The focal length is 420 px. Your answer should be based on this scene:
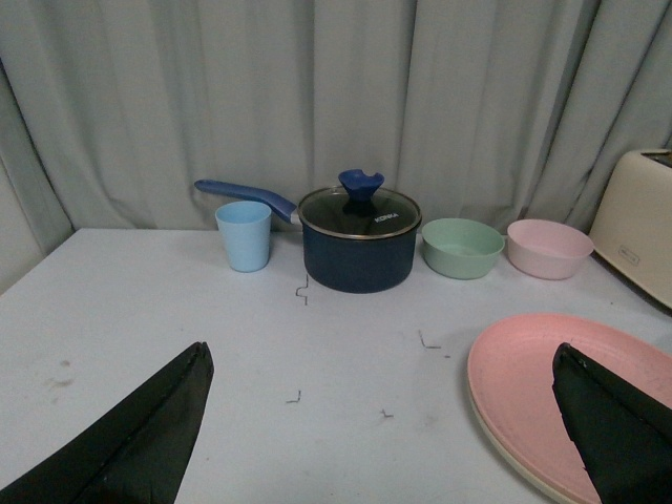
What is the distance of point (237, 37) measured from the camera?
0.521 m

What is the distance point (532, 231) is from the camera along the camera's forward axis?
67.2cm

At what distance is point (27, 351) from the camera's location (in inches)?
18.24

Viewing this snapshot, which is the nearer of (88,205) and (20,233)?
(20,233)

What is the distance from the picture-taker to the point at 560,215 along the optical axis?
0.680 meters

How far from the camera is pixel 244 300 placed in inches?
21.62

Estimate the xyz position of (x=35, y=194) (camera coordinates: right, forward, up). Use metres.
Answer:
(-0.442, 0.609, 0.093)

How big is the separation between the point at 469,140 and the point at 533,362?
0.318 metres

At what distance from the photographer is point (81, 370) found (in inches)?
17.33

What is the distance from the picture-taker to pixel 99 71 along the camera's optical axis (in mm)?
552

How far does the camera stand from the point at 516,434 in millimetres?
367

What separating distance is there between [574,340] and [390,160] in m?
0.339

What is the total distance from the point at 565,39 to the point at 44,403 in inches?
28.21

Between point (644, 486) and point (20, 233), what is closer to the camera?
point (644, 486)

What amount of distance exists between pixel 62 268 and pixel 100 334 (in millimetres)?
182

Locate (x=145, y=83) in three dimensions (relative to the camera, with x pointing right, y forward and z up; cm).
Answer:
(-25.1, 54.7, 23.0)

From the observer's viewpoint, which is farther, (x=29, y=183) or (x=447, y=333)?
(x=29, y=183)

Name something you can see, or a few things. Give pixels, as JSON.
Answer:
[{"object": "pink plate", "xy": [525, 390]}]
